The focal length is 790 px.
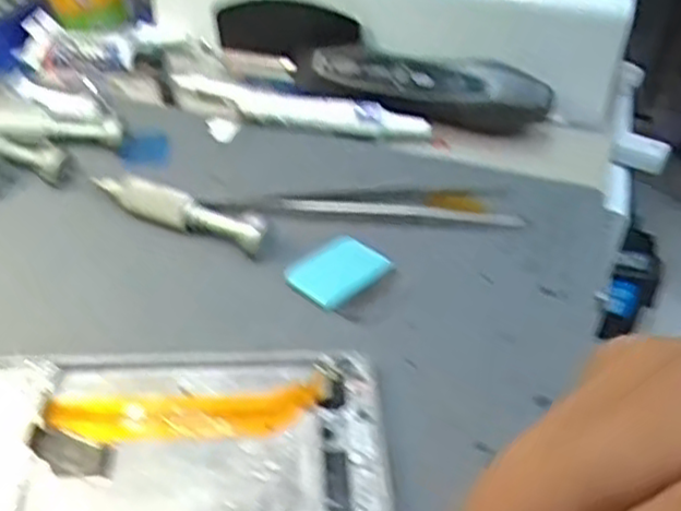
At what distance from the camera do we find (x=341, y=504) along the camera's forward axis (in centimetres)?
23.8

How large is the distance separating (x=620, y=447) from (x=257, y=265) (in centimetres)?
20.8

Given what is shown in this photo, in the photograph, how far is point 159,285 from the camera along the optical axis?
1.072 ft

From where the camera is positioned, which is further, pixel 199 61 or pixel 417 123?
pixel 199 61

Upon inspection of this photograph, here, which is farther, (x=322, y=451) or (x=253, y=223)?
(x=253, y=223)

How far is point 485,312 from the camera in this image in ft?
1.05

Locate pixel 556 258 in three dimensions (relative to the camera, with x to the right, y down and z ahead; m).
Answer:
(0.093, 0.001, 0.340)

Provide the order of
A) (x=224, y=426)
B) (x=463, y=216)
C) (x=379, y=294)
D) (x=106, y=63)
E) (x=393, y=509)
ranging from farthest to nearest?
(x=106, y=63) → (x=463, y=216) → (x=379, y=294) → (x=224, y=426) → (x=393, y=509)

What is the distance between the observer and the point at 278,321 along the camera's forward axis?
0.996ft

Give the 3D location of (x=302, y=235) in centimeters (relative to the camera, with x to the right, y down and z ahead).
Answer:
(-1.7, -0.9, 34.6)

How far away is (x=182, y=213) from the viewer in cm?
34.3

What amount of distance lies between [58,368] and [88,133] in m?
0.16

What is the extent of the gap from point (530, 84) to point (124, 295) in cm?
24.2

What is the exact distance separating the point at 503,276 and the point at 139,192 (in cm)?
16.6

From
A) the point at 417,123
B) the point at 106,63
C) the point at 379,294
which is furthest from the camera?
the point at 106,63

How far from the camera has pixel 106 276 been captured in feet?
1.10

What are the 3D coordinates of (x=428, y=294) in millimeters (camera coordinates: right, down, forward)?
(36, 16, 320)

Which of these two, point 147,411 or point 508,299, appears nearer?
point 147,411

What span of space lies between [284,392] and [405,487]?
0.05 metres

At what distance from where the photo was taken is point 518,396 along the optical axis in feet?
0.93

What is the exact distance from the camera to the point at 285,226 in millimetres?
348

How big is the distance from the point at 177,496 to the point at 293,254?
125mm

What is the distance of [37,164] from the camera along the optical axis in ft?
1.23
